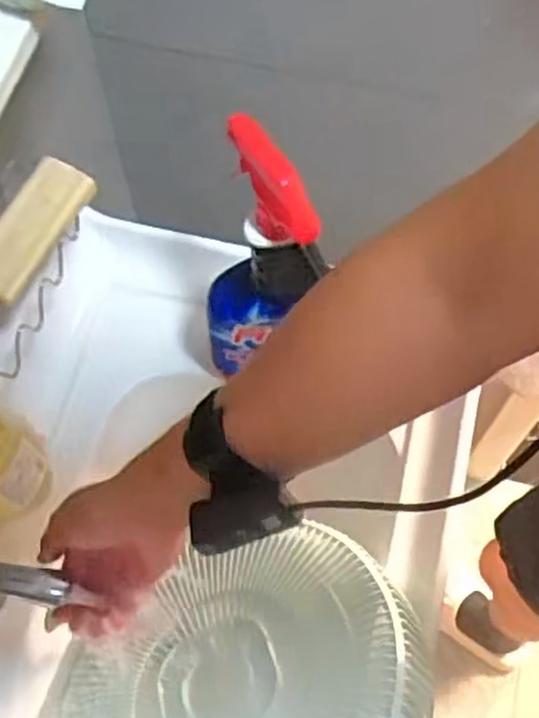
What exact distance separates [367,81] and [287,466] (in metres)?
0.501

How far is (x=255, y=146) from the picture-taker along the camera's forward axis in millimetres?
562

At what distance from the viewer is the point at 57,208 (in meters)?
0.687

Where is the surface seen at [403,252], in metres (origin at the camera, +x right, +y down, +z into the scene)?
(0.068, -0.051, 0.387)

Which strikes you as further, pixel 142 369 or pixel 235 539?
pixel 142 369

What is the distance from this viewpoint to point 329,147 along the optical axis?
2.902 feet

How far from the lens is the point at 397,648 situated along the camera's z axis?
1.830 feet

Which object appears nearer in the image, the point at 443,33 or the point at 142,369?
the point at 443,33

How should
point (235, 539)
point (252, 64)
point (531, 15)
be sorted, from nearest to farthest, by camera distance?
point (235, 539)
point (531, 15)
point (252, 64)

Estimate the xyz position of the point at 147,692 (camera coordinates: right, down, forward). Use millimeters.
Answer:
(-109, 297, 622)

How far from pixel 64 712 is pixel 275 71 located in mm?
669

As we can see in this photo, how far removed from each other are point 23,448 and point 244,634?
10.02 inches

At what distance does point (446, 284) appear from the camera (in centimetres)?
37.5

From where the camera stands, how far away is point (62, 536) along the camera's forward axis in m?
0.558

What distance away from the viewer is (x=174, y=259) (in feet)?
2.701

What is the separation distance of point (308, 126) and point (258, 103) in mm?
58

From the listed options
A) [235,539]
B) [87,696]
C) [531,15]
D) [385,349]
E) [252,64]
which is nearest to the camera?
[385,349]

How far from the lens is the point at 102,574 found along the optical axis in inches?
23.63

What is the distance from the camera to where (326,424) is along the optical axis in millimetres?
441

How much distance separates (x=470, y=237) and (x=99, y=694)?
1.676 ft

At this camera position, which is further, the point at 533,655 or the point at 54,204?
the point at 533,655

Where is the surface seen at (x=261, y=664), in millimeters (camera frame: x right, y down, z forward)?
(-8, 268, 614)

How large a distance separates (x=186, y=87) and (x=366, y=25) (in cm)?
20.1
